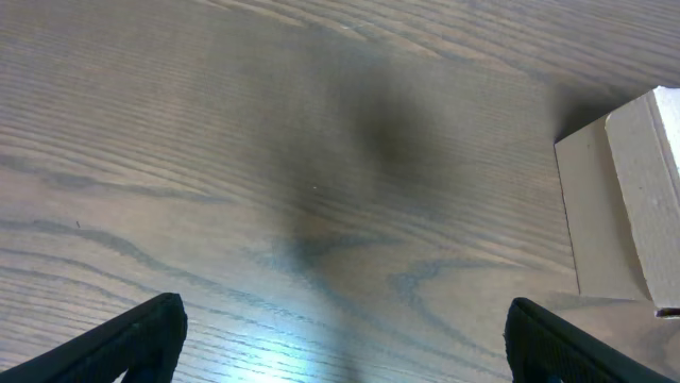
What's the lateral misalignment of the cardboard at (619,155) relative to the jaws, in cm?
19.4 right
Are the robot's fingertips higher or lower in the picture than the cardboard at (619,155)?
lower
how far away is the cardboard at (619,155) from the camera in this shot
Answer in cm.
23.9
